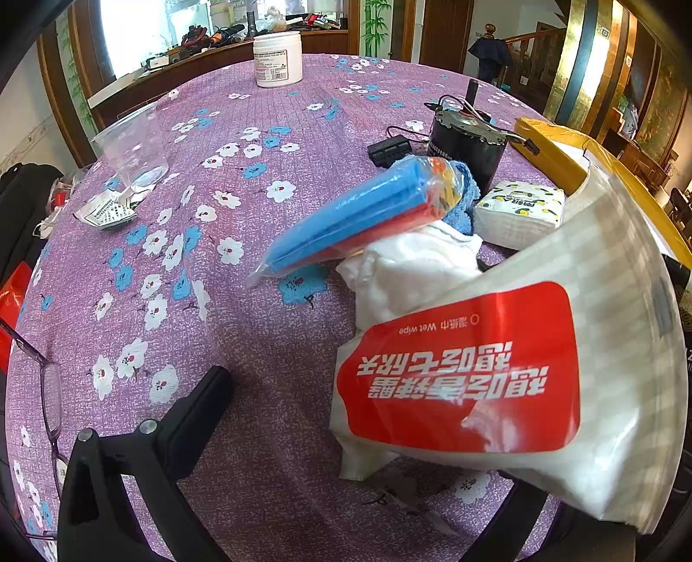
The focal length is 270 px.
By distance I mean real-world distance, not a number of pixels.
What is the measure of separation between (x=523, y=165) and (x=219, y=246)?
30.4 cm

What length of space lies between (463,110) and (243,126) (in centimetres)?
24.4

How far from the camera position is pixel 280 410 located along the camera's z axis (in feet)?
0.339

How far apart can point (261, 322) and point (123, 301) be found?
0.346 ft

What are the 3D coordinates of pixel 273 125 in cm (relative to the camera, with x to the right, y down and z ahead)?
(-8.2, -19.0, 25.3)

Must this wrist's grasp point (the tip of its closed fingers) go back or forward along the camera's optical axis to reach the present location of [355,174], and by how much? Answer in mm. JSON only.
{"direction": "forward", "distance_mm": 57}

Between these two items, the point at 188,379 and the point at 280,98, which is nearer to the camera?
the point at 188,379

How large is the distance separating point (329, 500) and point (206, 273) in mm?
123

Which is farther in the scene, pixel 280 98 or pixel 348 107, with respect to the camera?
pixel 280 98

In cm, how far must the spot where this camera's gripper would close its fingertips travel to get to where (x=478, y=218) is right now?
11.2

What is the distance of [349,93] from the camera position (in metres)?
0.320

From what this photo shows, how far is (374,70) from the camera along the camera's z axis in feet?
1.401

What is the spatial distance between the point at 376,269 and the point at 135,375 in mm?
138

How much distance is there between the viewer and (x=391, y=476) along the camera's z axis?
0.088m

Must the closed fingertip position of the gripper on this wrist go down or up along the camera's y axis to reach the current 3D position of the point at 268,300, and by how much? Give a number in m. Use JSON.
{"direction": "up", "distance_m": 0.030}

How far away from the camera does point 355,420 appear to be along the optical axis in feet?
0.256

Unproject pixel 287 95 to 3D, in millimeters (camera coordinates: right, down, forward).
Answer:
(-88, -300, 320)

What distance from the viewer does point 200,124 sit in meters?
0.279

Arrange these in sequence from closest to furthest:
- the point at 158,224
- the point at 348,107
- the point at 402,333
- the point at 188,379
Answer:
the point at 402,333 → the point at 188,379 → the point at 158,224 → the point at 348,107

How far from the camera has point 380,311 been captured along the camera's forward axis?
0.106 metres

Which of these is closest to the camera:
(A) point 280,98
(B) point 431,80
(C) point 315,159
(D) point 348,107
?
(C) point 315,159

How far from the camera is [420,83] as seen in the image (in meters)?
0.391

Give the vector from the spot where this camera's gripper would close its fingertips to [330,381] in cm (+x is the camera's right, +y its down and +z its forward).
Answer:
(-0.6, 0.4, -2.0)

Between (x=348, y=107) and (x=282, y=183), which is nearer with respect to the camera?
(x=282, y=183)

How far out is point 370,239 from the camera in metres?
0.105

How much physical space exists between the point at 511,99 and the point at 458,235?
630mm

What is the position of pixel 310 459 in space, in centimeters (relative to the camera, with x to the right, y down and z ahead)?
(-1.4, 6.9, 9.2)
